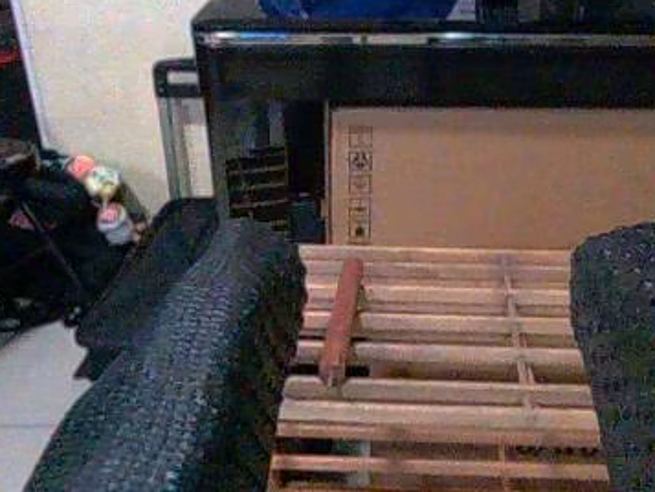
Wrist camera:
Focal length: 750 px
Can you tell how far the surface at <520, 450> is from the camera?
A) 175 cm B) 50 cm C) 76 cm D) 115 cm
C) 76 cm
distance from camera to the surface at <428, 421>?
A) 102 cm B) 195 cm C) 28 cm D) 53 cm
D) 53 cm
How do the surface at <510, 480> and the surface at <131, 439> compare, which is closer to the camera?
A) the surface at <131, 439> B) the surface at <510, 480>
A) the surface at <131, 439>
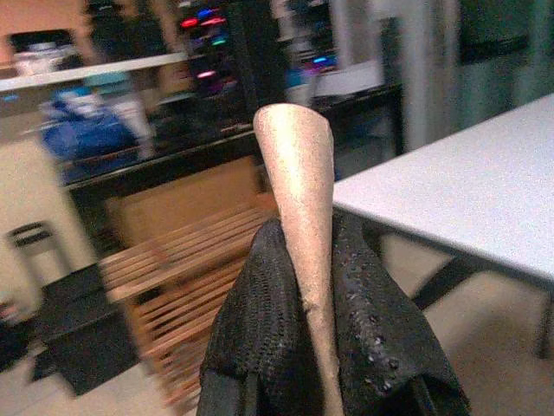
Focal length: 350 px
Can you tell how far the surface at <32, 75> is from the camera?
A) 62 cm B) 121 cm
B) 121 cm
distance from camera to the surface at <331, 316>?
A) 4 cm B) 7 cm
B) 7 cm
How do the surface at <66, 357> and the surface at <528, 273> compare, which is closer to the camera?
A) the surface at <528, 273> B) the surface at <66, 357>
A) the surface at <528, 273>
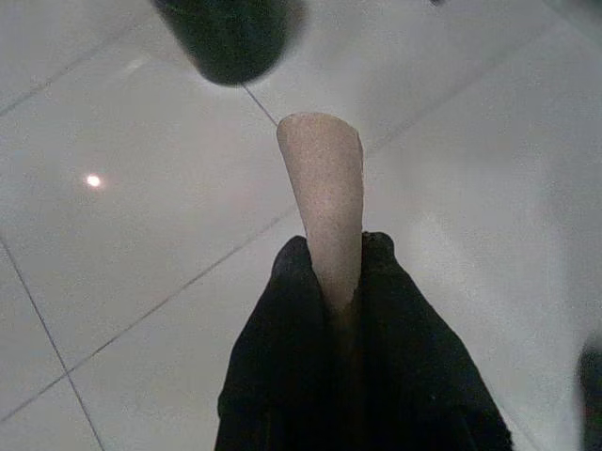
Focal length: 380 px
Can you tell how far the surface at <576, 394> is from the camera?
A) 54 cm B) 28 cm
A) 54 cm
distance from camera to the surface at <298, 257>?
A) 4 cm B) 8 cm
B) 8 cm
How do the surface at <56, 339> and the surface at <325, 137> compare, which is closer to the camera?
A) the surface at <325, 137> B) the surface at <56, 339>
A) the surface at <325, 137>
